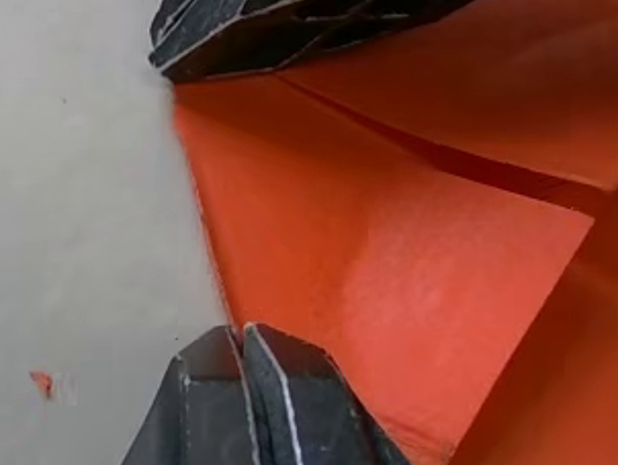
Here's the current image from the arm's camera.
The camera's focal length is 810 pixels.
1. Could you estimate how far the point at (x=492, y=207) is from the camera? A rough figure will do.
0.11 m.
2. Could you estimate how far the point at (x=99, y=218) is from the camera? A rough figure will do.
0.11 m.
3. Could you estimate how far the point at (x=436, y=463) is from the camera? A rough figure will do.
0.09 m.
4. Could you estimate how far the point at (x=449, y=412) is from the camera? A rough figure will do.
0.10 m.
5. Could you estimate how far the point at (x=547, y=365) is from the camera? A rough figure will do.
0.10 m.
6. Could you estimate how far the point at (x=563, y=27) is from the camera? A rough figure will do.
0.13 m.
